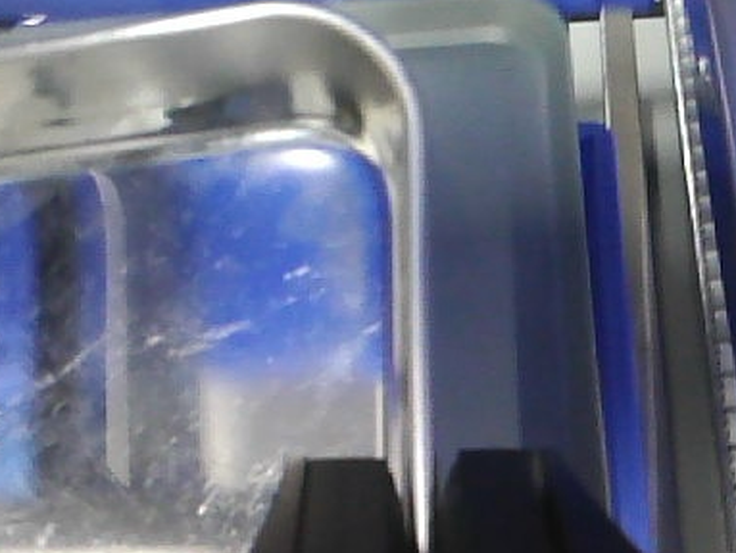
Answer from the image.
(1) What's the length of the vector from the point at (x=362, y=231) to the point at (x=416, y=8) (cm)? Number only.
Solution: 10.7
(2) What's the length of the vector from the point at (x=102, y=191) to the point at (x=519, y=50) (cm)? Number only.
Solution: 14.1
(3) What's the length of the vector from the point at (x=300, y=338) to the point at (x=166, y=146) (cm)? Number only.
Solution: 7.9
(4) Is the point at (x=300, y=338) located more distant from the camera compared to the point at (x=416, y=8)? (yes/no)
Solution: No
